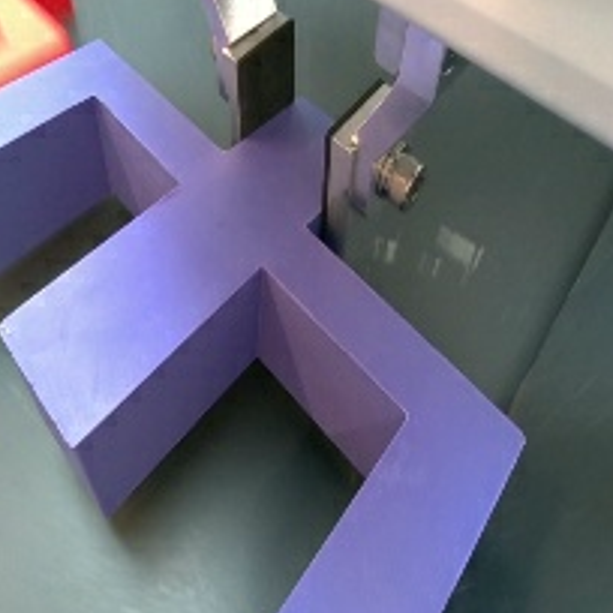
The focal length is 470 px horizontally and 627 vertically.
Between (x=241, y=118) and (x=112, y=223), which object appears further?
(x=112, y=223)

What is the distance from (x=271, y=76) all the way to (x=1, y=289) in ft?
0.335

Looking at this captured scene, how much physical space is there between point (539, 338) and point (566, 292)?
23 mm

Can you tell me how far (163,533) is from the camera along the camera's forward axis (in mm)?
121

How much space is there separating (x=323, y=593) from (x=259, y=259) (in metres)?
0.062

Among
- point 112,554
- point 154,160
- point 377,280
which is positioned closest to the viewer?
point 112,554

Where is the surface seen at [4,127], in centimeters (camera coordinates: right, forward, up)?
(-9.2, 13.6, 4.1)

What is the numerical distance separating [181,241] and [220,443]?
0.045 metres

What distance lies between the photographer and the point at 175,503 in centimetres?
12.5

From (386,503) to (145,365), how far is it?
0.186 feet

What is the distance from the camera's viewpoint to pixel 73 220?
170 mm

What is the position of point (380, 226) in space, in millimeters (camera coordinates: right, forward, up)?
(28, 181, 23)

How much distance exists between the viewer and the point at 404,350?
0.373 ft

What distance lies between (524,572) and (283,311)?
7.2 cm

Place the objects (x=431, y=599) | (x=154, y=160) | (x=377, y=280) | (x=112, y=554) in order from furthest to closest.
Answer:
1. (x=377, y=280)
2. (x=154, y=160)
3. (x=112, y=554)
4. (x=431, y=599)

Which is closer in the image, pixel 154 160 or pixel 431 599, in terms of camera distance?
pixel 431 599

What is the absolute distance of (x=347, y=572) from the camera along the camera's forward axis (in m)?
0.089

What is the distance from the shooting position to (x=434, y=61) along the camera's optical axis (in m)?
0.099

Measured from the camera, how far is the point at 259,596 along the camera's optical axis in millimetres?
117

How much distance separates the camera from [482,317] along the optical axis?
0.550 feet

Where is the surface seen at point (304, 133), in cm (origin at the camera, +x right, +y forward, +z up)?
(-0.1, 15.0, 4.1)

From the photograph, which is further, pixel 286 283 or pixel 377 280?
pixel 377 280

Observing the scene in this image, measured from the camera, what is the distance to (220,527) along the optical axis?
124 millimetres
